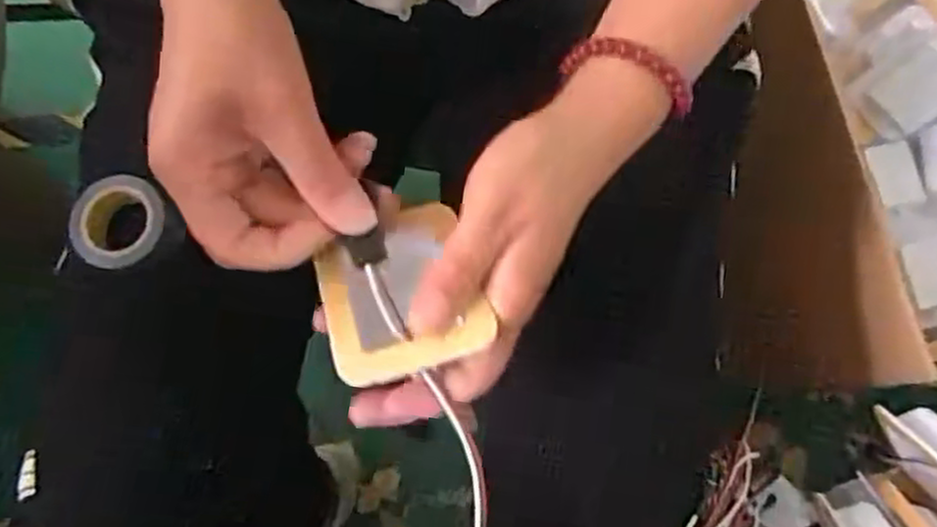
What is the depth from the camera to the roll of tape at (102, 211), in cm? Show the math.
Edge pixels: (68, 221), (164, 221)
Physical size parallel to the image plane ~ 4.9 cm
Size in the image = 164 - 68 = 96 px
Focal length ~ 760 px
Distance from the camera = focal length * physical size / size in the image = 760 * 4.9 / 96 = 38.8 cm
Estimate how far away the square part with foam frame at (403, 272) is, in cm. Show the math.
Edge pixels: (334, 365), (493, 308)
Physical size parallel to the image plane ~ 6.8 cm
Size in the image = sqrt((493 - 334)**2 + (365 - 308)**2) = 169 px
Distance from the camera = focal length * physical size / size in the image = 760 * 6.8 / 169 = 30.6 cm
